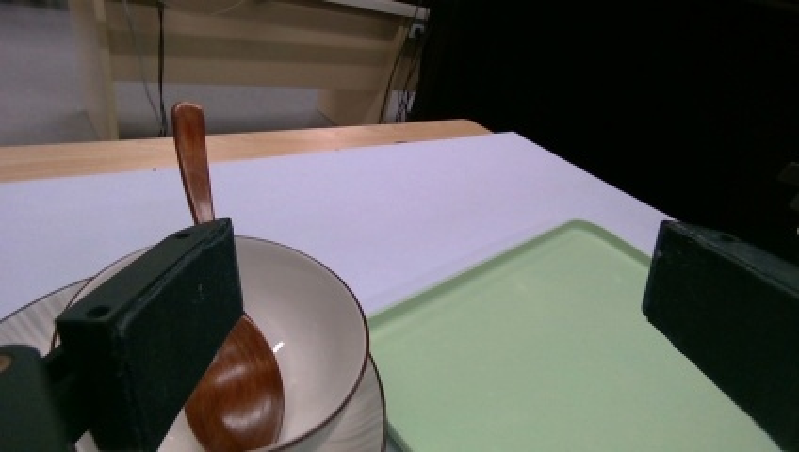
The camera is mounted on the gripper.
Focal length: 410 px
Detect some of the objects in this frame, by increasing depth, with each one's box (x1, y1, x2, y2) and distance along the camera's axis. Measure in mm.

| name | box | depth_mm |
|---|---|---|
| white plate | [0, 281, 386, 452] | 196 |
| white bowl | [0, 237, 369, 452] | 209 |
| green tray | [369, 222, 778, 452] | 309 |

